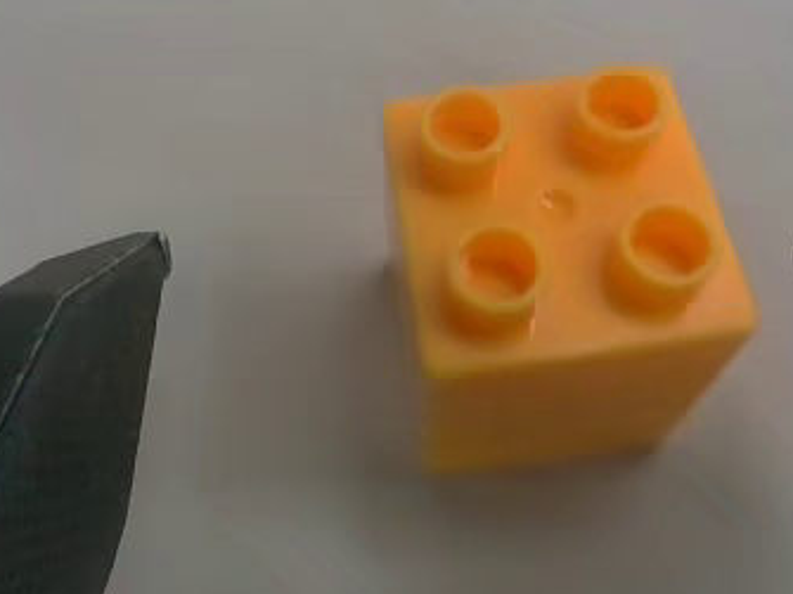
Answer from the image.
<question>How wide is the orange-yellow brick, so I know how far to open the claw? I need it in cm. Answer in JSON.</question>
<answer>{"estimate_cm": 3.0}</answer>
